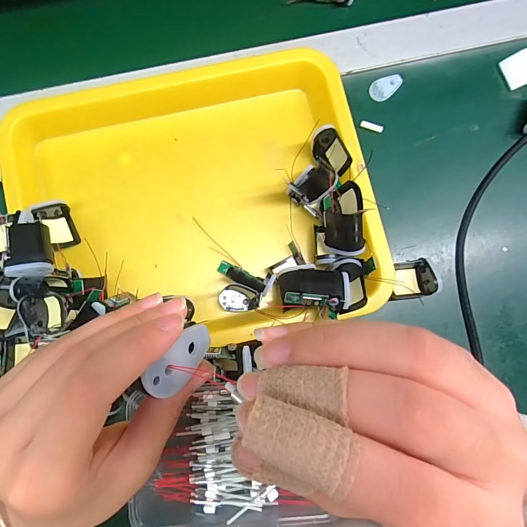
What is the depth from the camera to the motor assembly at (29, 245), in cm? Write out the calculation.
Edges: (29, 212), (29, 278)
Actual size parallel to the image plane ≈ 5.8 cm
Size in the image = 278 − 212 = 66 px
Focal length ≈ 350 px
Depth = focal length × actual size / size in the image = 350 × 5.8 / 66 = 30.8 cm
